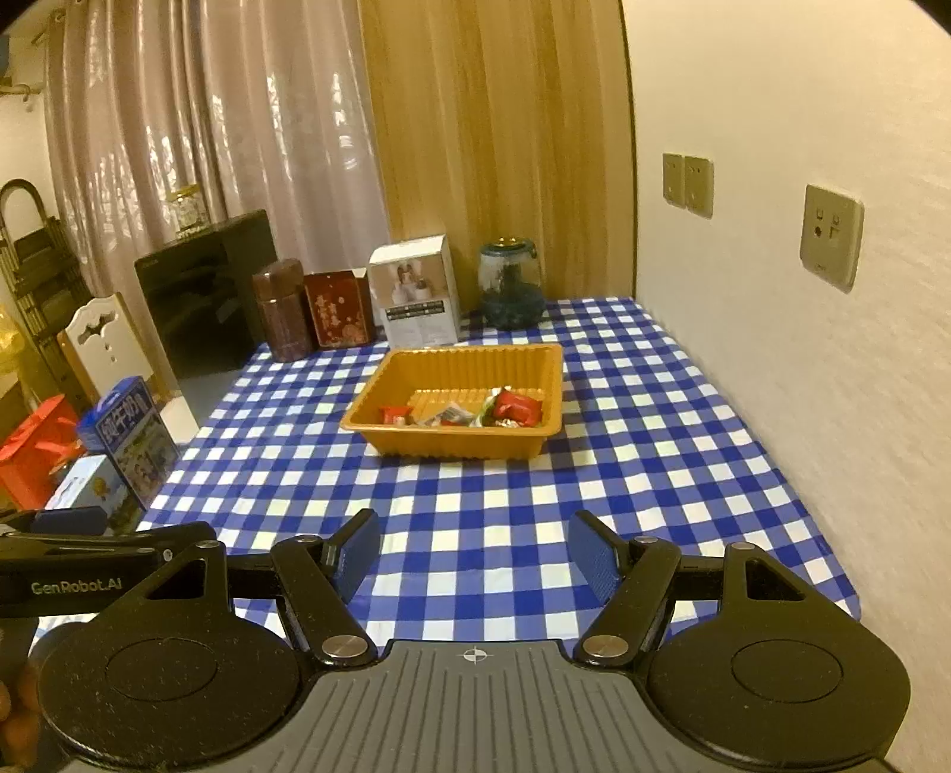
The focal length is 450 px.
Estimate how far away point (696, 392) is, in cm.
60.7
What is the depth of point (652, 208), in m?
0.742
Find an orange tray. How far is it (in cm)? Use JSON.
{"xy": [424, 379], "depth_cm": 69.5}
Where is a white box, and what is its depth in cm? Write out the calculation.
Location: (414, 294)
Opposite edges: (374, 302), (456, 287)
Apparent size = sqrt((456 - 374)^2 + (302 - 287)^2) = 83 px
Actual size ≈ 14.9 cm
Distance from the camera = focal length * actual size / apparent size = 450 * 14.9 / 83 = 80.8 cm
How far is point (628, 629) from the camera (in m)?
0.061
